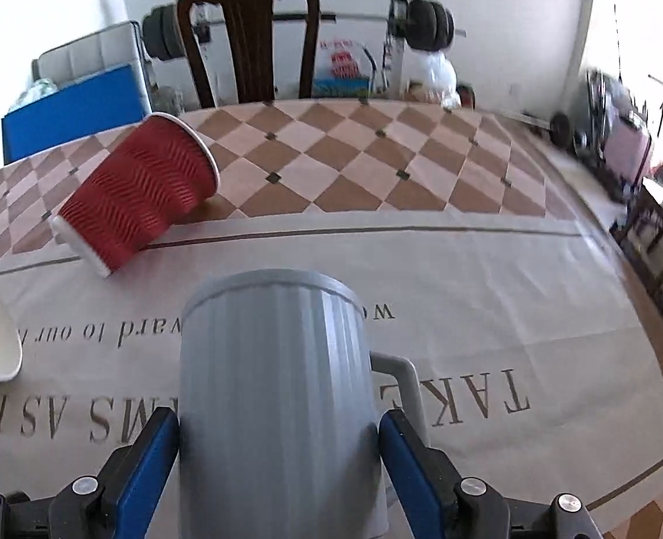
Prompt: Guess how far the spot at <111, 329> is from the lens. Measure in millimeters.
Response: The camera is separated from the spot at <111, 329> by 201 mm.

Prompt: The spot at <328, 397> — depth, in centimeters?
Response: The spot at <328, 397> appears at a camera distance of 9.8 cm.

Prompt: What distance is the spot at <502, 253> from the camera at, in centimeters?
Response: The depth of the spot at <502, 253> is 27.1 cm.

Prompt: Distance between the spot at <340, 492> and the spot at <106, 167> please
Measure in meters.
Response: The estimated distance from the spot at <106, 167> to the spot at <340, 492> is 0.243 m.

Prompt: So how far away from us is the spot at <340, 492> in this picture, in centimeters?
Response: The distance between the lens and the spot at <340, 492> is 8.4 cm.

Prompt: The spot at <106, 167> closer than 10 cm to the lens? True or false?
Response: False.

